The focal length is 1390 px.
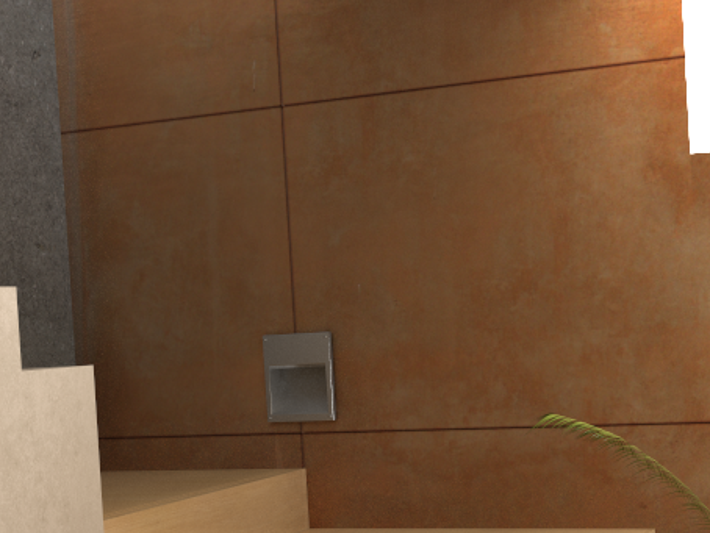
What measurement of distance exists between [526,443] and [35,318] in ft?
5.15

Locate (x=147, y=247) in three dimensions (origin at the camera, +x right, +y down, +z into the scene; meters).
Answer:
(-0.64, -0.06, 4.37)

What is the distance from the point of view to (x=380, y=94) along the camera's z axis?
4031 millimetres

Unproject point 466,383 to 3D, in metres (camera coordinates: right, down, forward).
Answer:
(0.32, 0.33, 3.91)

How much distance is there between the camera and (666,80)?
367cm

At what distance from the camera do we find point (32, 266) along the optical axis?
433 centimetres

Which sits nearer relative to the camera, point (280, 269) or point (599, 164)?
point (599, 164)

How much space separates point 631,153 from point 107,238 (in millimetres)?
1694

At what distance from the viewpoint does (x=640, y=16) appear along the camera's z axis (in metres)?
3.71

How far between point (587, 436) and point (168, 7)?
1.84 m

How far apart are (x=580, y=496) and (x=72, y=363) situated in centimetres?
170

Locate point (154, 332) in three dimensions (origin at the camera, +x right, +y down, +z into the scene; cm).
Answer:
(-62, 21, 436)

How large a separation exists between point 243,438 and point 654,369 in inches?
50.7

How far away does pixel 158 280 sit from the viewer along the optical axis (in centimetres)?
435

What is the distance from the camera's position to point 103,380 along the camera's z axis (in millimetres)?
4436

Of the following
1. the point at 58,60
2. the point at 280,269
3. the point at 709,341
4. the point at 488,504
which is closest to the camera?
the point at 709,341

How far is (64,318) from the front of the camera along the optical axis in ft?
14.6

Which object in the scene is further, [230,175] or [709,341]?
[230,175]

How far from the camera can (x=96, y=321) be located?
4.45m

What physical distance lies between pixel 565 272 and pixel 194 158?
4.03 feet

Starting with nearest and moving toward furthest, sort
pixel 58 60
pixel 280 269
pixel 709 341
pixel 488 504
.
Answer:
pixel 709 341
pixel 488 504
pixel 280 269
pixel 58 60

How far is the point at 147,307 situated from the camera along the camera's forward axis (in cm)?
437

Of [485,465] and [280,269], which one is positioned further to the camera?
[280,269]
